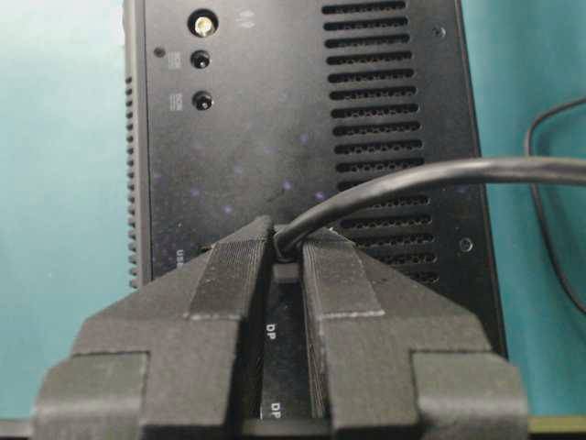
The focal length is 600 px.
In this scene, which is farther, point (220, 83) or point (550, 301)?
point (550, 301)

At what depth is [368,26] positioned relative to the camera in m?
0.205

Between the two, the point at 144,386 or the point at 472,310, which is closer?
the point at 144,386

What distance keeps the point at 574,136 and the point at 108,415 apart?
1.282 feet

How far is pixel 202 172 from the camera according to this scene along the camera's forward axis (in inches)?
7.67

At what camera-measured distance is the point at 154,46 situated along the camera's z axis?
7.89 inches

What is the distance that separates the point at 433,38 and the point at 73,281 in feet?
0.897

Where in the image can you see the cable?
[403, 179]

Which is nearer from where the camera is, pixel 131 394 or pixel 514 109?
pixel 131 394

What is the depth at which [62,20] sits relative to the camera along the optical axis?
396 mm

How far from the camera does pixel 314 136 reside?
0.647 ft

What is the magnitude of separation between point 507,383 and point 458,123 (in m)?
0.137

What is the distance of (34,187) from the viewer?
38.4 cm

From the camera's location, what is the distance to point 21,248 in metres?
0.380

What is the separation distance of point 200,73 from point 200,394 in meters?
0.144

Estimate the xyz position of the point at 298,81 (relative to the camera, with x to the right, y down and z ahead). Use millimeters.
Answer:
(3, -50, 200)

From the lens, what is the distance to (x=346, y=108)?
198mm

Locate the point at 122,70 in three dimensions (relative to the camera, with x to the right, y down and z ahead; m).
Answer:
(-0.110, -0.105, 0.393)
